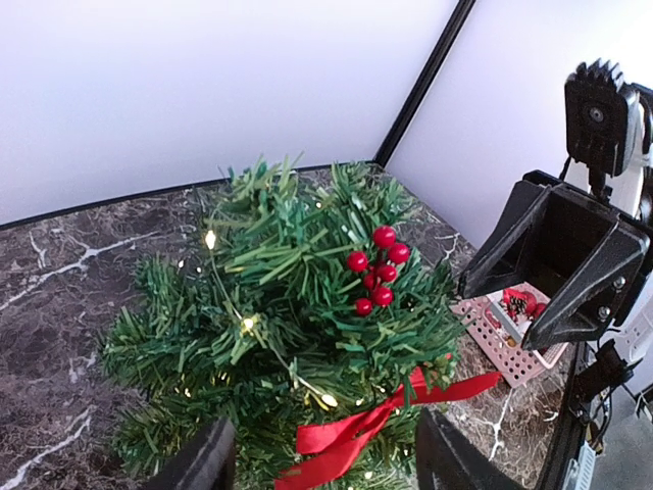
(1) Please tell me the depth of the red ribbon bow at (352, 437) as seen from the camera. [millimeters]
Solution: About 134 mm.
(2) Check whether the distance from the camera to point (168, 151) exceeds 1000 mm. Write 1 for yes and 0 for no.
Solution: 0
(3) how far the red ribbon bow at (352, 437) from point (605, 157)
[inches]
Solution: ~7.2 in
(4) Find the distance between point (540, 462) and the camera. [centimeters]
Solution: I'd estimate 38.2 cm.
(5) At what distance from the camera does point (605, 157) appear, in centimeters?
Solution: Approximately 13.4 cm.
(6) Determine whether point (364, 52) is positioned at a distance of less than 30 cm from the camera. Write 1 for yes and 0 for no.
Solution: 0
